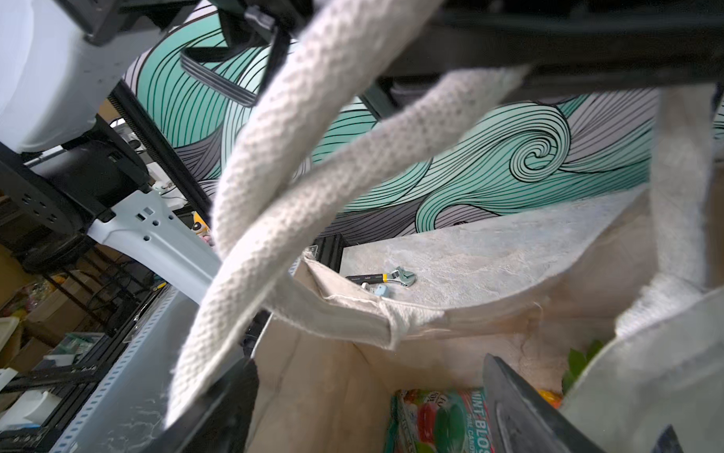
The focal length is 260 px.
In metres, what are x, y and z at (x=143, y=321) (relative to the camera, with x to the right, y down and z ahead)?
(-0.550, 0.223, 0.683)

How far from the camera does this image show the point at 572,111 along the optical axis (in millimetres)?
489

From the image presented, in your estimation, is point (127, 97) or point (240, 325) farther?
point (127, 97)

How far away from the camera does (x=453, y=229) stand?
0.587 m

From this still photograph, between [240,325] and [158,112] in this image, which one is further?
[158,112]

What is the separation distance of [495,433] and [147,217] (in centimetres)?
34.4

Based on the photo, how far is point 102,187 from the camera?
0.872 feet

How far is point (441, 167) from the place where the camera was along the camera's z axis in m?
0.575

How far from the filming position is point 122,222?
269 millimetres

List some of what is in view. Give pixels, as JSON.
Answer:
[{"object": "teal-red packet", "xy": [440, 424]}]

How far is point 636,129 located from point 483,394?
0.563 m

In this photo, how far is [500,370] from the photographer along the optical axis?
8.2 centimetres

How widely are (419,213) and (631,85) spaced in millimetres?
591

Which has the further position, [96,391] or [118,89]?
[96,391]

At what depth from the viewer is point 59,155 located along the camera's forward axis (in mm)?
253

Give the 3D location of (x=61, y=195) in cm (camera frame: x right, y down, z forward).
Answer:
(-27.2, -2.7, 24.3)

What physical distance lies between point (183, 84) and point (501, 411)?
2.118ft

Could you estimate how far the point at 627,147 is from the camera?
52.3 cm
